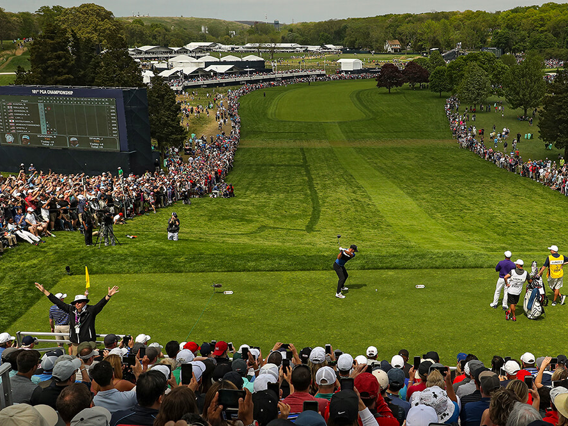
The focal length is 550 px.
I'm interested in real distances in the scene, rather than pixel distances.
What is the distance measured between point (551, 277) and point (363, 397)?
1066cm

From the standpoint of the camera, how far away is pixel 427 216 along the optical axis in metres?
31.7

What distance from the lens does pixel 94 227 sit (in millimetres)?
23110

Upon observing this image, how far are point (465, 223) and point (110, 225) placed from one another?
1854 centimetres

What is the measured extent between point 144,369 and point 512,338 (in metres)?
8.21

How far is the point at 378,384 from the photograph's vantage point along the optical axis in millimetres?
6719

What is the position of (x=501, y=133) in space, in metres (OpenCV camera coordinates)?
(24.77, -9.11, 62.73)

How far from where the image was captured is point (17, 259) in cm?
1852

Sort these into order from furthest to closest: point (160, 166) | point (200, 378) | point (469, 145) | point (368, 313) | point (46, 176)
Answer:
1. point (469, 145)
2. point (160, 166)
3. point (46, 176)
4. point (368, 313)
5. point (200, 378)

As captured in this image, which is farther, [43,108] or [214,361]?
[43,108]

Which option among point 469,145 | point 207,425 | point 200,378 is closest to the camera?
point 207,425

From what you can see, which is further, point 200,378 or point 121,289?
point 121,289

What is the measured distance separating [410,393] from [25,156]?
34.4 meters

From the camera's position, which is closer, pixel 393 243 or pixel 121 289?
pixel 121 289

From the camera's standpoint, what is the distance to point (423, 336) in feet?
41.0

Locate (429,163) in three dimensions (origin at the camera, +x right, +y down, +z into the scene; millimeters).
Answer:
(13165, -4523, 50073)

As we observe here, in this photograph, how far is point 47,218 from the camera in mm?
21654

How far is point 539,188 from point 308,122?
39.9 meters

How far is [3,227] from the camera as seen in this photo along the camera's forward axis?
2006 centimetres

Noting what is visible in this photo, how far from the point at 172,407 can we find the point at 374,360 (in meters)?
4.94

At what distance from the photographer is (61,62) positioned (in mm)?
50724

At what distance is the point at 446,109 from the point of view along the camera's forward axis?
260 feet

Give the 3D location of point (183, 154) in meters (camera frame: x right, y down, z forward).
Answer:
(-9.78, -5.64, 54.03)
